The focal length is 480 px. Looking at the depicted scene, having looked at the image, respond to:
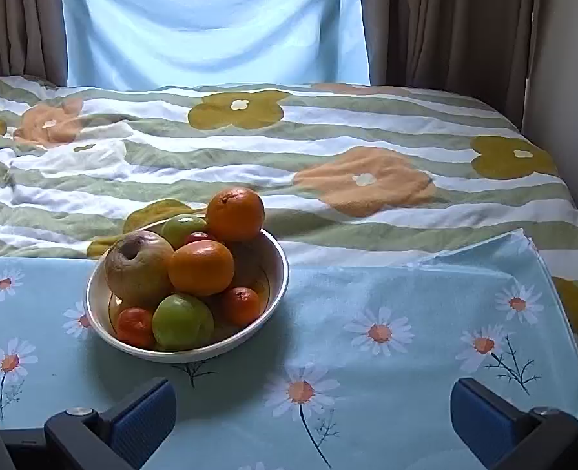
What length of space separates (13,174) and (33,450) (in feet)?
4.024

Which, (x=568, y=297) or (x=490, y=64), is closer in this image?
(x=568, y=297)

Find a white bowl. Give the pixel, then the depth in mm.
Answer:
[279,277], 460 mm

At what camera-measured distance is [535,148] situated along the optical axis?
1093mm

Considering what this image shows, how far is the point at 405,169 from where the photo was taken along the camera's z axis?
1.010 meters

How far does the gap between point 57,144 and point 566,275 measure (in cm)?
126.5

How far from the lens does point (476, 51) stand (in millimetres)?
1437

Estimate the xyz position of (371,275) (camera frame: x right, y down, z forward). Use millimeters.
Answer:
(85, 42, 498)

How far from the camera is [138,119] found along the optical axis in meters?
1.242

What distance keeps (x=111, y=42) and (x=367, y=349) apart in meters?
1.655

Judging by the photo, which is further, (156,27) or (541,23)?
(156,27)

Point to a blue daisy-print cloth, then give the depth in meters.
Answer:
[369,390], 0.382 meters

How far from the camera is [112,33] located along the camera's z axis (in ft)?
5.305

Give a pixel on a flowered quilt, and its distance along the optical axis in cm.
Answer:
[369,177], 99.0 cm

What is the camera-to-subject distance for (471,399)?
112mm

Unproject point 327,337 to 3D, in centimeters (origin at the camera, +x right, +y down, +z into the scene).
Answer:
(3.4, 9.3, 43.1)

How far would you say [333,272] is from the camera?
0.502 metres

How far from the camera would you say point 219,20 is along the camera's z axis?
1.590 metres

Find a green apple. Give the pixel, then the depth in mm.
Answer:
(183, 323), 386 mm

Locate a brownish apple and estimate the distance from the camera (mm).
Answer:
[140, 268], 423 mm

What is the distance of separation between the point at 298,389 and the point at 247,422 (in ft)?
0.173

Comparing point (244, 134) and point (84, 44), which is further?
point (84, 44)
